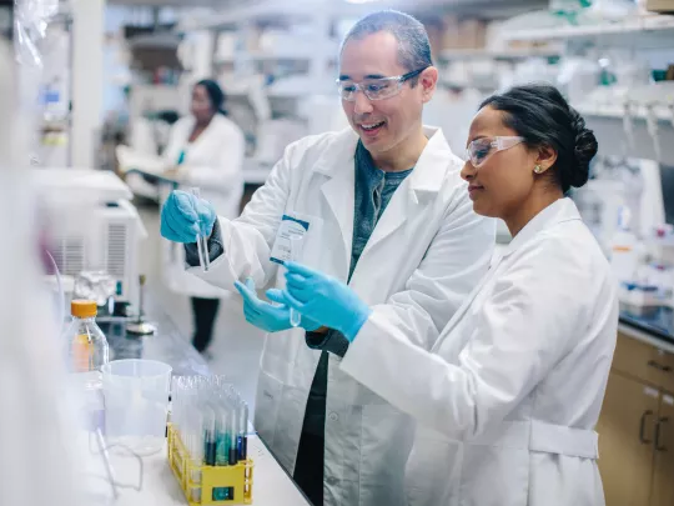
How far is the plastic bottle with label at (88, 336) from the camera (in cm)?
200.6
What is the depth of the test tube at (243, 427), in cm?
147.9
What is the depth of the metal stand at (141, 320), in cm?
273.4
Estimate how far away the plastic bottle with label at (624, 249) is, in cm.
365.2
